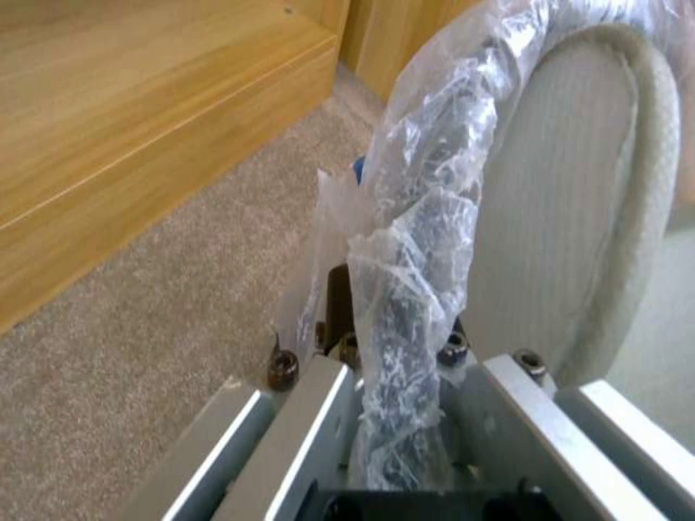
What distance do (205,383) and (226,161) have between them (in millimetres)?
216

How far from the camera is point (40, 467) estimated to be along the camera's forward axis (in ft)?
0.908

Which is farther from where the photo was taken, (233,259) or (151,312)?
(233,259)

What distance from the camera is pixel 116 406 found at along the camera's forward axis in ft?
1.017

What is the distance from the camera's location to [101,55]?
0.367 m

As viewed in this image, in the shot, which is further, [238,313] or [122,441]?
[238,313]

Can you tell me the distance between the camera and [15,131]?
0.301 meters

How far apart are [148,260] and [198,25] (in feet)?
0.758

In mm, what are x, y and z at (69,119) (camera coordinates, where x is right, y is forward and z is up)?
(-257, 322, 102)

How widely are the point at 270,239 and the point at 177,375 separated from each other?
0.159 meters

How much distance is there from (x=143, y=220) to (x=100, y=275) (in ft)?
0.193

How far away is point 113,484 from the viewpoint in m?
0.284

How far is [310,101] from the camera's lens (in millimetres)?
549

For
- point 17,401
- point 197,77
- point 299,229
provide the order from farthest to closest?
point 299,229 → point 197,77 → point 17,401

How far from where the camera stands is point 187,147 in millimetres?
381

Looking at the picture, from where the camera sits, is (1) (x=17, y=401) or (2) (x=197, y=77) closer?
(1) (x=17, y=401)

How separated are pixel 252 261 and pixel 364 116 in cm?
29.3

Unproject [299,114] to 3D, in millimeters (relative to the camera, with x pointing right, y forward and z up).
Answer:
(-73, 537, 173)

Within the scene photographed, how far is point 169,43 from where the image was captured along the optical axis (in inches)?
16.01

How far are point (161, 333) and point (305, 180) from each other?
0.237 metres

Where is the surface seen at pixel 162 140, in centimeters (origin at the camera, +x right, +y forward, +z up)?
(-18.4, 34.8, 9.3)

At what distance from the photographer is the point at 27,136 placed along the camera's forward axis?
0.302m

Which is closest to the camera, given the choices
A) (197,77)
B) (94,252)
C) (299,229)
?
(94,252)
